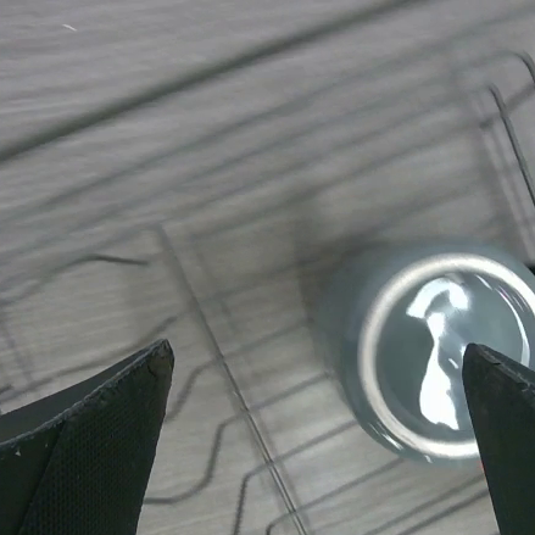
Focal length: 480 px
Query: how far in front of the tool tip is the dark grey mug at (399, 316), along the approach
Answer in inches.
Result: 0.7
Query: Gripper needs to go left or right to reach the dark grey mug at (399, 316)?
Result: right
